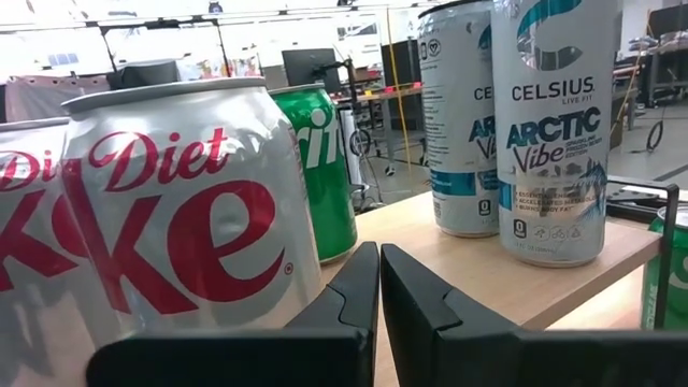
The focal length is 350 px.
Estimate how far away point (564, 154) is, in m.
0.18
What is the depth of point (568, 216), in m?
0.19
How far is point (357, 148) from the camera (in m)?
3.38
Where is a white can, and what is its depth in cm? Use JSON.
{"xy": [553, 42], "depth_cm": 16.6}
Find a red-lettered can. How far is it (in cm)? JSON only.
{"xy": [58, 320], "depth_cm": 12.3}
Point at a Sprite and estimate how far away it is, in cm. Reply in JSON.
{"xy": [304, 102], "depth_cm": 21.4}
